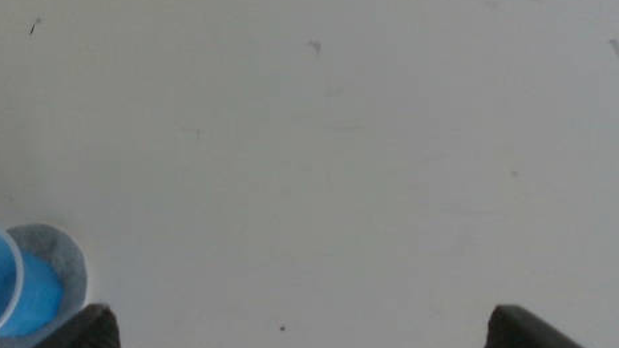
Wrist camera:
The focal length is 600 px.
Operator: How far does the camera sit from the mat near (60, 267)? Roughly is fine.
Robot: 0.41 m
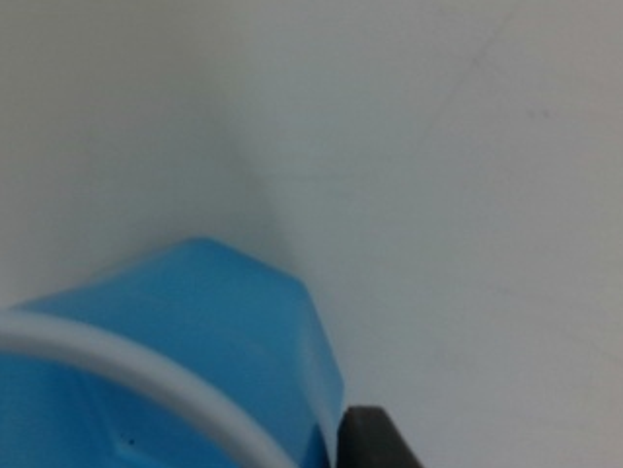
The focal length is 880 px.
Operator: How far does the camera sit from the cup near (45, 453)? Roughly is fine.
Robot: 0.15 m
